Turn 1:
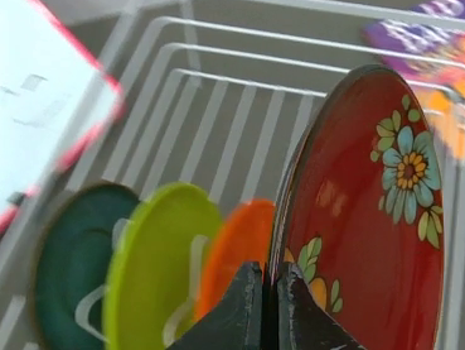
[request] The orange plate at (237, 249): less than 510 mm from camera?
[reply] Yes
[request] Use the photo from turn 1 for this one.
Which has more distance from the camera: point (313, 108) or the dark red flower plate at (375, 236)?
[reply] point (313, 108)
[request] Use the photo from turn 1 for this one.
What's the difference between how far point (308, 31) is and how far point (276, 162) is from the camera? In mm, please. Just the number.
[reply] 93
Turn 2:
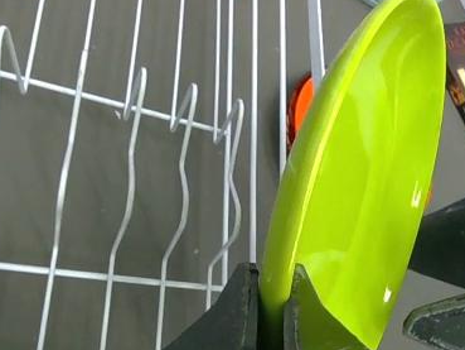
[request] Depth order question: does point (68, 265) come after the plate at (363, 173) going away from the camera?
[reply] Yes
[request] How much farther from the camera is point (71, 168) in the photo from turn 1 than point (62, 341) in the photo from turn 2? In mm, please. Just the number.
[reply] 225
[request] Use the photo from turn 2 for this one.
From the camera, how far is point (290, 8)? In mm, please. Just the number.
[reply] 468
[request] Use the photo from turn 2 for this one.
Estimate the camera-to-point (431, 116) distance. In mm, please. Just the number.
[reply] 209
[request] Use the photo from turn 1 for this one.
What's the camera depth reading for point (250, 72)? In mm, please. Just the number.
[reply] 547
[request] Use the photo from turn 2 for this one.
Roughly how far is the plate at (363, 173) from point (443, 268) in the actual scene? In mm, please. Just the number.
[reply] 116
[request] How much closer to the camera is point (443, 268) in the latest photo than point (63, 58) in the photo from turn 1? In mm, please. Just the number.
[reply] 219
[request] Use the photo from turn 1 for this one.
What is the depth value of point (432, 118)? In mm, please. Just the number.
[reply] 483
